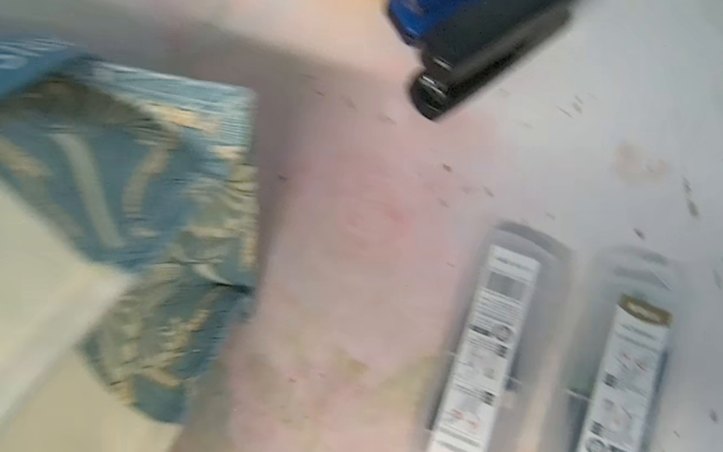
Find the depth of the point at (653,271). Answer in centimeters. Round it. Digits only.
32
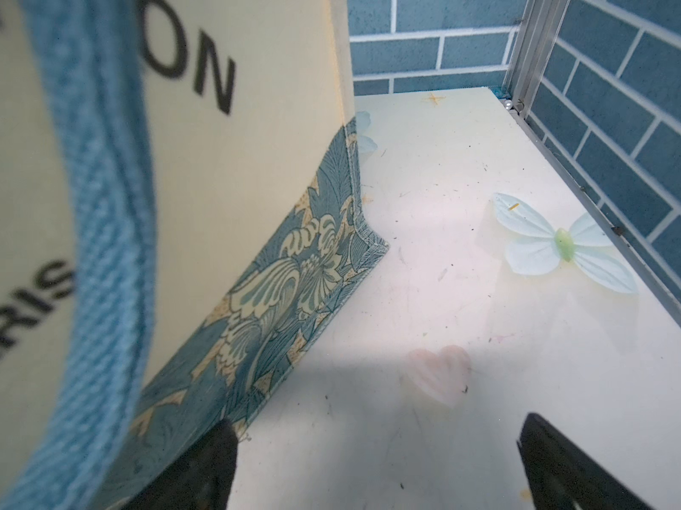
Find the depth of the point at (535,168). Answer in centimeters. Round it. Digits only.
27
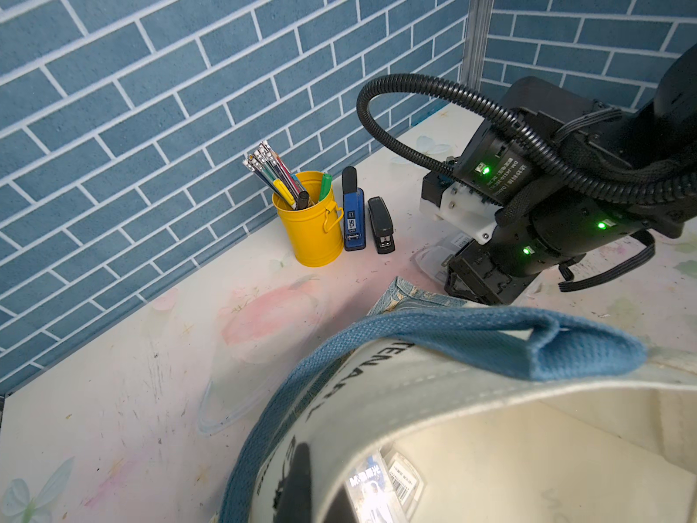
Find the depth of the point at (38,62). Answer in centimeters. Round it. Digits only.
32
